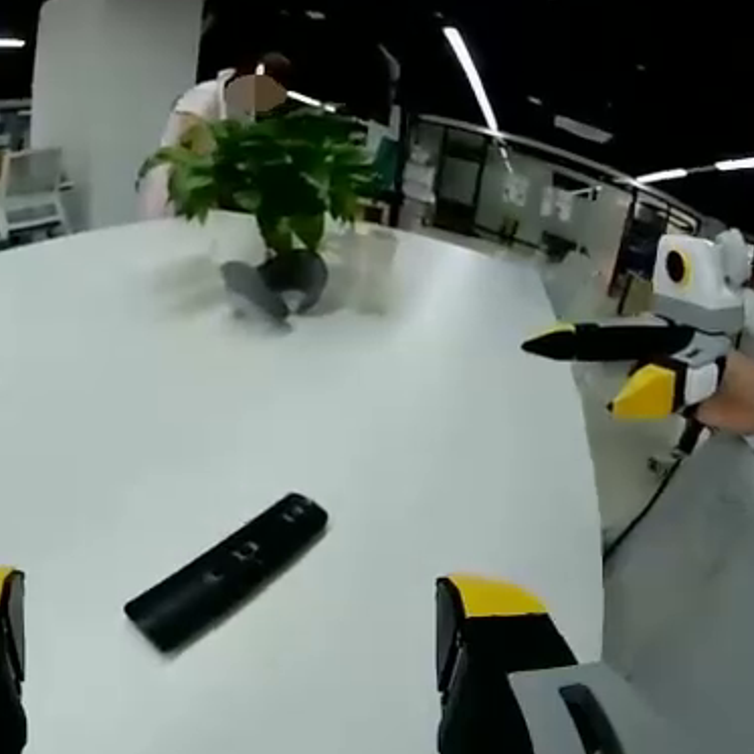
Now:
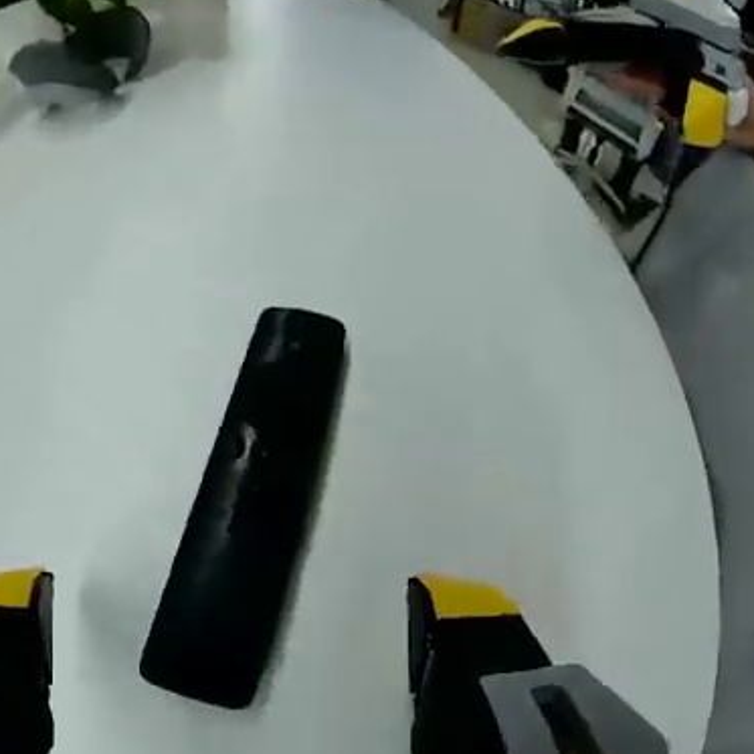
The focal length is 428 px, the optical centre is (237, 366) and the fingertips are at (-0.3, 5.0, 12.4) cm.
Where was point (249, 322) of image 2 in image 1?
[281, 496]
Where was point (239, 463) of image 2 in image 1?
[240, 555]
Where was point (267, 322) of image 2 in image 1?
[287, 499]
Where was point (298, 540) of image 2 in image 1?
[223, 611]
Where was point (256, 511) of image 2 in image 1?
[229, 582]
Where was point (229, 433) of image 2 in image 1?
[236, 540]
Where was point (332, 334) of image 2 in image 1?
[319, 518]
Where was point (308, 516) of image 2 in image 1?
[238, 602]
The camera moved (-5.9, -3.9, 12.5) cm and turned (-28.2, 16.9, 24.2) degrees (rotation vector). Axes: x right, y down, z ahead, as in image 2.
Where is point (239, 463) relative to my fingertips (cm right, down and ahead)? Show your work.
Same point in image 1: (240, 555)
Lens distortion: too large to triangulate
Depth by eye ≈ 14.1 cm
Right of the camera = (x − centre x) × depth ÷ focal length = (239 − 237) × 14.1 ÷ 428 = 0.1 cm
Down from the camera = (y − centre y) × depth ÷ focal length = (463 − 366) × 14.1 ÷ 428 = 3.2 cm
From the fingertips = (right, down, depth) − fingertips = (0.1, 3.2, 14.1) − (-0.3, 5.0, 12.4) = (0.4, -1.8, 1.7) cm
Would the fingertips close on that exact spot? no
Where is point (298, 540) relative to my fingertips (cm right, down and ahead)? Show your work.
Same point in image 1: (223, 611)
Lens distortion: too large to triangulate
Depth by eye ≈ 13.0 cm
Right of the camera ≈ 2.0 cm
Down from the camera ≈ 5.7 cm
From the fingertips = (right, down, depth) − fingertips = (2.0, 5.7, 13.0) − (-0.3, 5.0, 12.4) = (2.3, 0.7, 0.6) cm
Would the fingertips close on that exact spot? maybe
